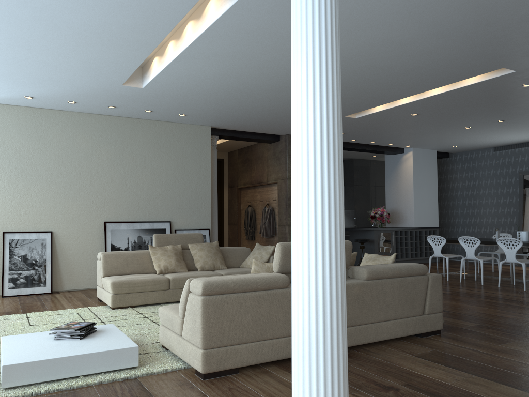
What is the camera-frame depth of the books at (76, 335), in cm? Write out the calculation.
Edge pixels: (50, 334), (96, 328)
Actual size parallel to the image plane ≈ 39.3 cm
Size in pixels = √((96 − 50)² + (334 − 328)²) = 46 px
Focal length ≈ 460 px
Depth = focal length × actual size ÷ size in pixels = 460 × 39.3 ÷ 46 = 393.0 cm
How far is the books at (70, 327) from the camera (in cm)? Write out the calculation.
Edge pixels: (50, 331), (96, 323)
Actual size parallel to the image plane ≈ 38.5 cm
Size in pixels = √((96 − 50)² + (331 − 323)²) = 47 px
Depth = focal length × actual size ÷ size in pixels = 460 × 38.5 ÷ 47 = 376.8 cm
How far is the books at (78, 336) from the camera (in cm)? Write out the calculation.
Edge pixels: (54, 337), (96, 331)
Actual size parallel to the image plane ≈ 35.7 cm
Size in pixels = √((96 − 54)² + (337 − 331)²) = 42 px
Depth = focal length × actual size ÷ size in pixels = 460 × 35.7 ÷ 42 = 391.0 cm
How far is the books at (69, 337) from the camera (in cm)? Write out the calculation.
Edge pixels: (54, 337), (84, 337)
Actual size parallel to the image plane ≈ 25.3 cm
Size in pixels = 84 − 54 = 30 px
Depth = focal length × actual size ÷ size in pixels = 460 × 25.3 ÷ 30 = 387.9 cm
